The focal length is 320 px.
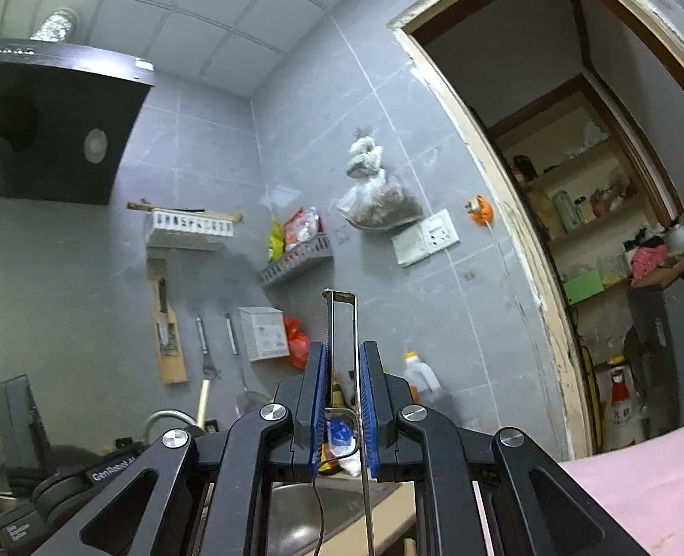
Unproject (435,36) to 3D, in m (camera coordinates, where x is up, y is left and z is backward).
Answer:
(0.839, -0.331, -0.846)

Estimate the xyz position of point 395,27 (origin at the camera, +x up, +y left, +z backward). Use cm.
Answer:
(83.4, -18.2, -81.7)

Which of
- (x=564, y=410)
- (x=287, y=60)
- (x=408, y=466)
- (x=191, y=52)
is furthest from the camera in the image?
(x=287, y=60)

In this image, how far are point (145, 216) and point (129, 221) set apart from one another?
0.056 meters

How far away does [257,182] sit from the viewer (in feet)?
3.946

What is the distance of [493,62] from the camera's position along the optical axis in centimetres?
141.1

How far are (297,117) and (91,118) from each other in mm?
807

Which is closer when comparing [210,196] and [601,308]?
[210,196]

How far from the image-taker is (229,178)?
1.102 meters

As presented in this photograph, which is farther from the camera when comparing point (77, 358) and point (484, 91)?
point (484, 91)

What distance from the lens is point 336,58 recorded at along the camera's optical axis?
98.1cm

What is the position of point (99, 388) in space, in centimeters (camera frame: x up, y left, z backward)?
(-26.8, 57.2, -56.1)

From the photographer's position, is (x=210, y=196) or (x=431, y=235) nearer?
(x=431, y=235)

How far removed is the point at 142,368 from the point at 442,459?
815 millimetres

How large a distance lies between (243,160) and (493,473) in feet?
4.327

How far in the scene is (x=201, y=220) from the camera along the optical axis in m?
0.813

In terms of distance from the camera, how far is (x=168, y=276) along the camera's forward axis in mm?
805

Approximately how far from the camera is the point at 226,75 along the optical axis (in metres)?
1.184

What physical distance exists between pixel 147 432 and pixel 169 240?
1.690ft

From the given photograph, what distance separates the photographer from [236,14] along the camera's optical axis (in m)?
0.890

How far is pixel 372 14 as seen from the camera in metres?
0.867

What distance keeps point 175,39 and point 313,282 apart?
3.760ft

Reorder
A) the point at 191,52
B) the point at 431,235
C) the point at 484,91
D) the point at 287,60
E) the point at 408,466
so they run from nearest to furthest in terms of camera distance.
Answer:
the point at 408,466
the point at 431,235
the point at 191,52
the point at 287,60
the point at 484,91
